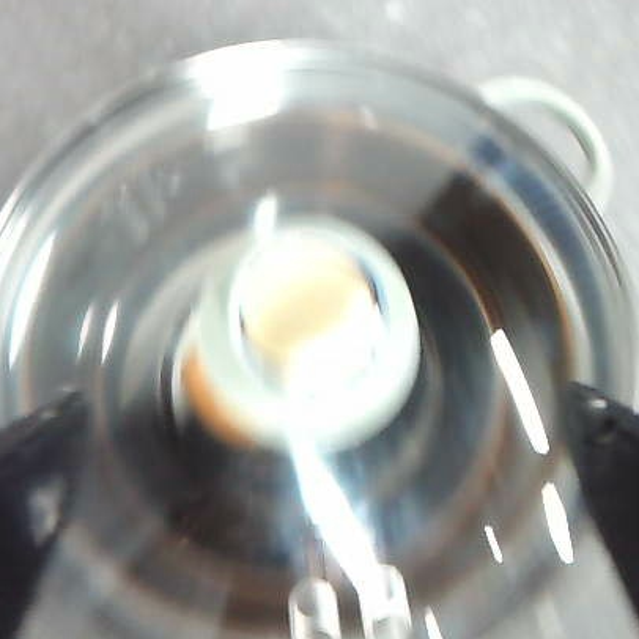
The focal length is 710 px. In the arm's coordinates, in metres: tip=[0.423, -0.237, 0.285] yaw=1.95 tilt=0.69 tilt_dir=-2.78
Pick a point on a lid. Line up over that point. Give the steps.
Lid: pixel (320, 287)
Spot straight below the gripper: (322, 489)
Gap right in the image ≈ -0.002 m
Gap up in the image ≈ 0.051 m
Image right, in the arm's axes = (cos(yaw), sin(yaw)) = (cos(1.95), sin(1.95)) = (-0.370, 0.929)
Image up, in the arm's axes = (-sin(yaw), cos(yaw)) = (-0.929, -0.370)
Move = gap right × image right + gap up × image up = -0.002 × (-0.370, 0.929) + 0.051 × (-0.929, -0.370) = (-0.047, -0.021) m
Goal = tip + move = (0.423, -0.237) + (-0.047, -0.021) = (0.376, -0.258) m
Distance to move = √((-0.047)² + (-0.021)²) = 0.051 m
Already lined up (within 0.02 m)? 0.051 ≥ 0.02, so no
